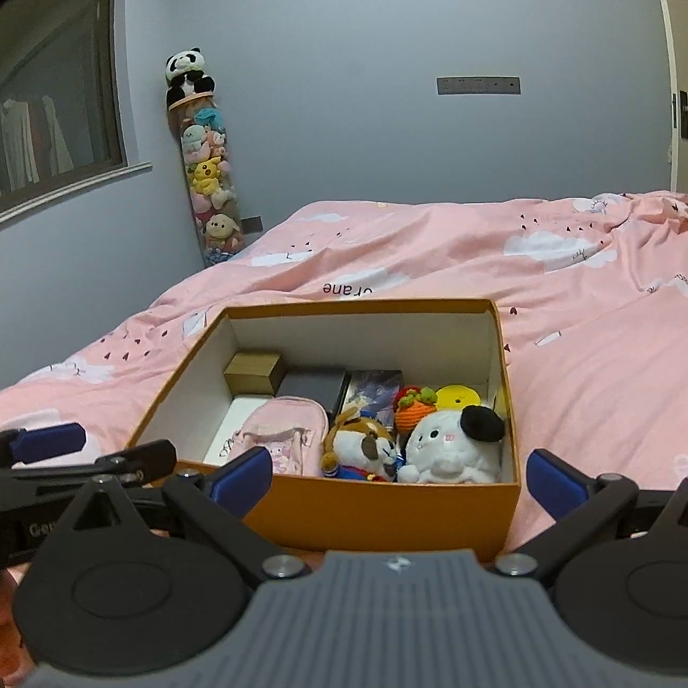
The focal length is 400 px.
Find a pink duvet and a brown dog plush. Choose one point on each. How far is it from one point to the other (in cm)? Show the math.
Pink duvet: pixel (670, 350), depth ≈ 31.4 cm
Brown dog plush: pixel (359, 450), depth ≈ 31.0 cm
Offset in the image plane ≈ 30.1 cm
Depth offset = 31.4 - 31.0 = 0.4 cm
Distance = √(offset in the image plane² + depth offset²) = √(30.1² + 0.4²) = 30.1 cm
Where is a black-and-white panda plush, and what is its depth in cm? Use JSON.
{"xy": [185, 68], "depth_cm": 142.5}
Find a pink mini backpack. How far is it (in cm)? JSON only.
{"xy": [291, 426], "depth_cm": 33.8}
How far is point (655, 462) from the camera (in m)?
0.211
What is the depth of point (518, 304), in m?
0.564
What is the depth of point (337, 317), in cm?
40.5
